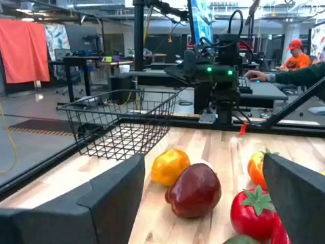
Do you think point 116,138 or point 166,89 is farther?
point 166,89

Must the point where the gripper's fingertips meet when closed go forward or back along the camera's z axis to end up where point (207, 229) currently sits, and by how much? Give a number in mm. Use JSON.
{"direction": "forward", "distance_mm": 209}

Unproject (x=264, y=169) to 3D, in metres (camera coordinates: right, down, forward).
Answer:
(0.049, 0.023, 0.101)

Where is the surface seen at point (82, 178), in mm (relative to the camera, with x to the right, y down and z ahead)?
(-163, 116, 466)

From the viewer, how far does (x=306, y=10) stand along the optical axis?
13.395 feet

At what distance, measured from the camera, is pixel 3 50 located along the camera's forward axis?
5.274m

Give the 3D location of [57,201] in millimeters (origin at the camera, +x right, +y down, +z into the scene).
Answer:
(-30, 23, 65)

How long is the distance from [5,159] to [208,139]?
2575mm

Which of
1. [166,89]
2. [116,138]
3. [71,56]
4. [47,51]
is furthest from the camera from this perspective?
[47,51]

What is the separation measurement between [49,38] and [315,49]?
19.648 ft

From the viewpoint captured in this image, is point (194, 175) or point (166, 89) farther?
point (166, 89)

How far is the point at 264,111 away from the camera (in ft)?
3.312

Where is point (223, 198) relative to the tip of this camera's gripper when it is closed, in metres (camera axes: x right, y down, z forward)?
(0.088, 0.117, 0.273)

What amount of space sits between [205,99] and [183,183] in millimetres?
764

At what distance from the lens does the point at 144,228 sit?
32.6cm

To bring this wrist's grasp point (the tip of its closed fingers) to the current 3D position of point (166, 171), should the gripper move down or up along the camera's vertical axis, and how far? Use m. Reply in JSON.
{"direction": "down", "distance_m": 0.070}

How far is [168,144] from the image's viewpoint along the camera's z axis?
61.9 cm

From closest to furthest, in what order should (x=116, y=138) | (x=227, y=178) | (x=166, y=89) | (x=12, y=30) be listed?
(x=227, y=178), (x=116, y=138), (x=166, y=89), (x=12, y=30)

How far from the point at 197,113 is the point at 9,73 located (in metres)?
5.804

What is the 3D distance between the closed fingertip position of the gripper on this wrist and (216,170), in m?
0.393

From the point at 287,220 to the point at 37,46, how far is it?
6.632 m

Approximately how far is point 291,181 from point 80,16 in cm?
628.8

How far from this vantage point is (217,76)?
608 mm

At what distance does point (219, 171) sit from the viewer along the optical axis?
471mm

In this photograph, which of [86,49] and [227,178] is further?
[86,49]

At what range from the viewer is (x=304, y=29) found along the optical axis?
4.187m

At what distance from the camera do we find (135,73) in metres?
1.139
